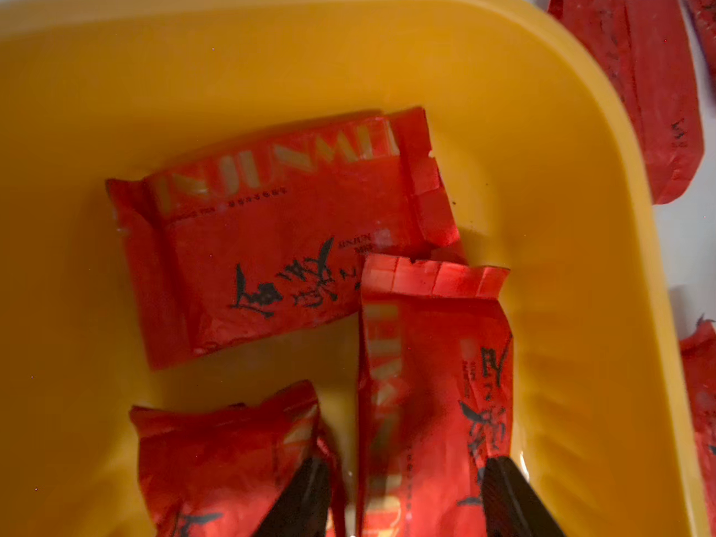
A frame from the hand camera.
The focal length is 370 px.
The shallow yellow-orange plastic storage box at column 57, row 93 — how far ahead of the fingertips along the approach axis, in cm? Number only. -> 2.2
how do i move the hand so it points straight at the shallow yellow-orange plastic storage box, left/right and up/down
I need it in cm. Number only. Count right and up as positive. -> (-7.4, +8.2)
